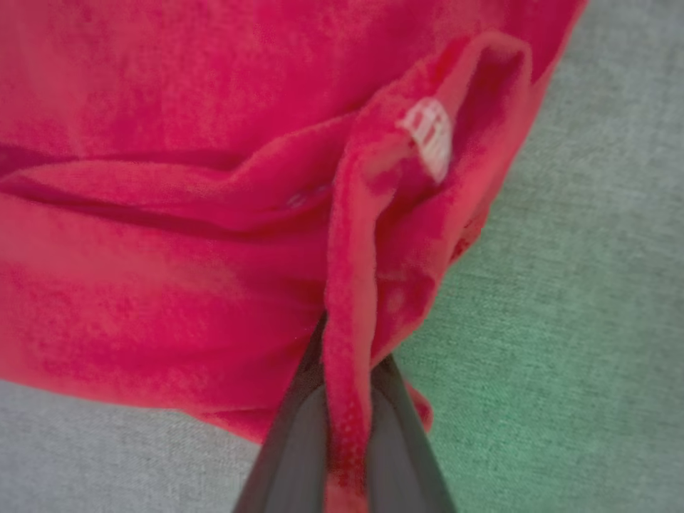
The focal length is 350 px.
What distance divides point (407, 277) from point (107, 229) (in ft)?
0.275

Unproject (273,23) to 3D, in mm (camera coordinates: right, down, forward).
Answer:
(-17, -58, 91)

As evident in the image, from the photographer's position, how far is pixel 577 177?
88mm

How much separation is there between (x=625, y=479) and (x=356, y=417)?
0.299ft

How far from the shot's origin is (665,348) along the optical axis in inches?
3.48

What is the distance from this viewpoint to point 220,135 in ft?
0.316

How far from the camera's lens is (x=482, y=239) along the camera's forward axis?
0.304ft

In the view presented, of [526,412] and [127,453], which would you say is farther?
[127,453]

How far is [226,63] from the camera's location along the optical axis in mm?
94

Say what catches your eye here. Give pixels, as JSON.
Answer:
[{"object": "small white tag", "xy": [429, 135]}]

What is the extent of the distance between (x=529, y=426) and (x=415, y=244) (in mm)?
65

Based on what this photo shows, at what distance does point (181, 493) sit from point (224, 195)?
4.27 inches

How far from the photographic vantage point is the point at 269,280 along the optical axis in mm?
95

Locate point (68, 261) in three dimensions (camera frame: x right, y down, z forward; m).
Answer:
(-0.081, 0.002, 0.103)

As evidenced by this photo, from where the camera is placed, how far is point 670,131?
8.4 cm

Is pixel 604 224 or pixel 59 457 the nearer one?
pixel 604 224

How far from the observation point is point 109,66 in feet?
0.323
